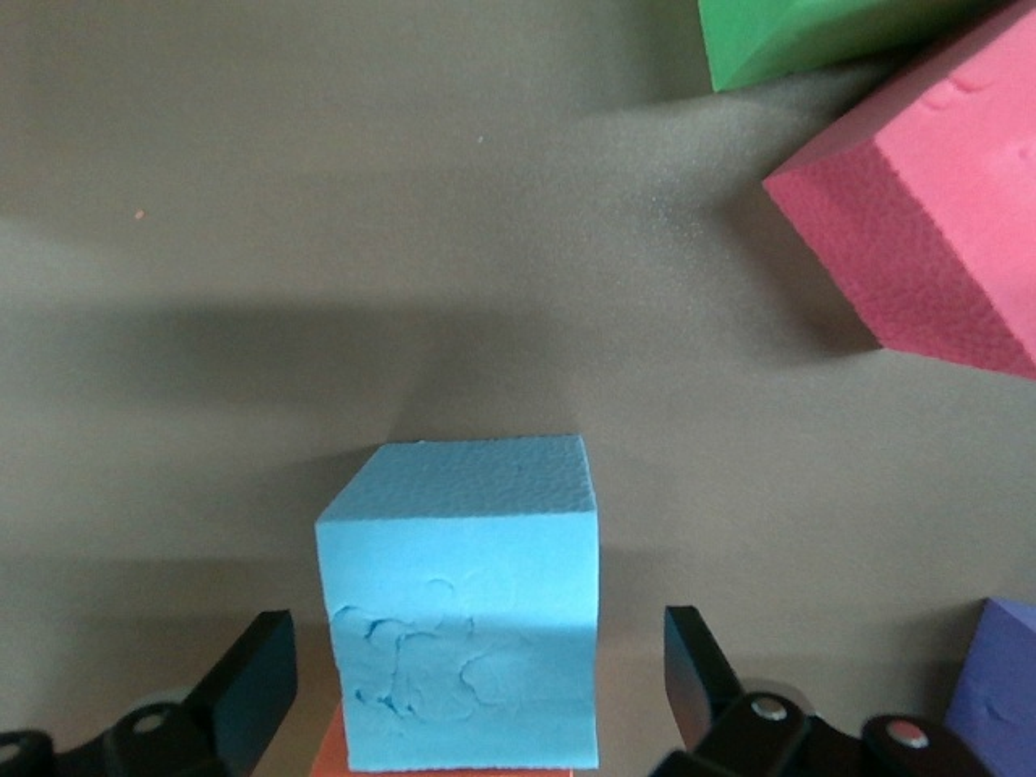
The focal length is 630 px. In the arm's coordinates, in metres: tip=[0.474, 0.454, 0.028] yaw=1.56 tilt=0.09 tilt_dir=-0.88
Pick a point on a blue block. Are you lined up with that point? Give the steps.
Blue block: at (463, 599)
Spot straight below the gripper: (480, 619)
Offset right in the image ≈ 0.001 m
Offset up in the image ≈ 0.022 m
Image right, in the arm's axes = (cos(yaw), sin(yaw)) = (cos(1.56), sin(1.56)) = (0.011, 1.000)
Image up, in the arm's axes = (-sin(yaw), cos(yaw)) = (-1.000, 0.011)
Move = offset right * image right + offset up * image up = 0.001 * (0.011, 1.000) + 0.022 * (-1.000, 0.011) = (-0.022, 0.001) m
New position = tip + move = (0.474, 0.454) + (-0.022, 0.001) = (0.452, 0.455) m
Distance to move = sqrt((-0.022)^2 + 0.001^2) = 0.022 m
Lined up (within 0.02 m)? 0.022 >= 0.02, so no
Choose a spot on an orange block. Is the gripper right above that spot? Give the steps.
Orange block: at (334, 748)
Spot straight below the gripper: (480, 619)
Offset right in the image ≈ -0.043 m
Offset up in the image ≈ -0.041 m
Image right, in the arm's axes = (cos(yaw), sin(yaw)) = (cos(1.56), sin(1.56)) = (0.011, 1.000)
Image up, in the arm's axes = (-sin(yaw), cos(yaw)) = (-1.000, 0.011)
Move = offset right * image right + offset up * image up = -0.043 * (0.011, 1.000) + (-0.041) * (-1.000, 0.011) = (0.041, -0.043) m
New position = tip + move = (0.474, 0.454) + (0.041, -0.043) = (0.515, 0.411) m
Distance to move = sqrt(0.041^2 + (-0.043)^2) = 0.059 m
Lined up (within 0.02 m)? 0.059 >= 0.02, so no
